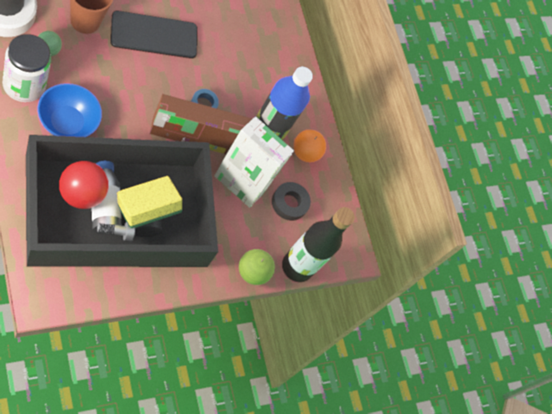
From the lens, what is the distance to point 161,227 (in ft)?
5.426

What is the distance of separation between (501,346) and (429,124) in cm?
72.9

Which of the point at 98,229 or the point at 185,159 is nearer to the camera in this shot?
the point at 98,229

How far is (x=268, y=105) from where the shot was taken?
66.53 inches

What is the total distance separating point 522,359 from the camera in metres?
2.834

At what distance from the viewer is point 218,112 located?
1.683 metres

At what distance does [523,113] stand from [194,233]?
1846mm

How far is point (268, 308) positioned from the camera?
2.520 m

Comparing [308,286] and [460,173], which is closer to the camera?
[308,286]

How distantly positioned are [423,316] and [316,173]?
112.1 cm

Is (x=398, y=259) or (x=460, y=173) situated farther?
(x=460, y=173)

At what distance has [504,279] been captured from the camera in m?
2.926

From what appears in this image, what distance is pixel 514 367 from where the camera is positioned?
110.81 inches

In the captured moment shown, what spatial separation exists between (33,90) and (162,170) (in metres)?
0.256

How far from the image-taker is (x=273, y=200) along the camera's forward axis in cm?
172.9

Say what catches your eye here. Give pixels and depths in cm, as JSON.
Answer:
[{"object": "jar", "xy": [26, 67], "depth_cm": 157.3}, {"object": "box", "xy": [253, 161], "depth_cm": 161.2}]

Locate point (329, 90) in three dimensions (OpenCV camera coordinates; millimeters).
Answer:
(113, -245, 2035)

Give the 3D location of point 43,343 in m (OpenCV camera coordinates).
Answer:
(-0.582, 0.342, 2.430)
